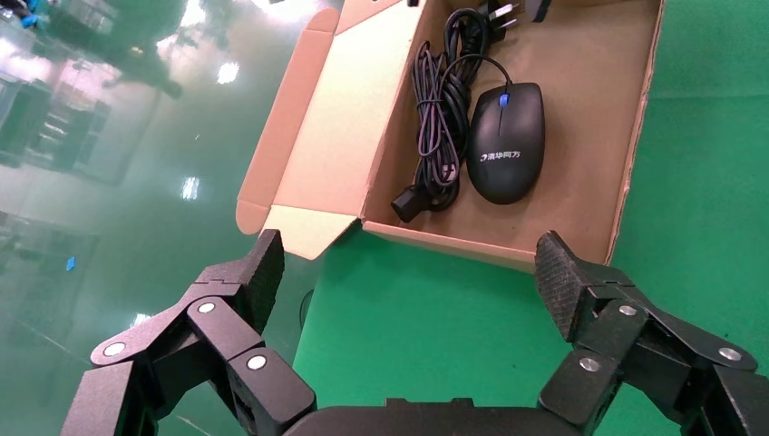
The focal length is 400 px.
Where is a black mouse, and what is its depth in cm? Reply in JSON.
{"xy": [507, 145], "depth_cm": 29.6}
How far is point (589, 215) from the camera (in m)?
0.286
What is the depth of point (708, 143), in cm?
26.4
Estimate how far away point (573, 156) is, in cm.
30.2
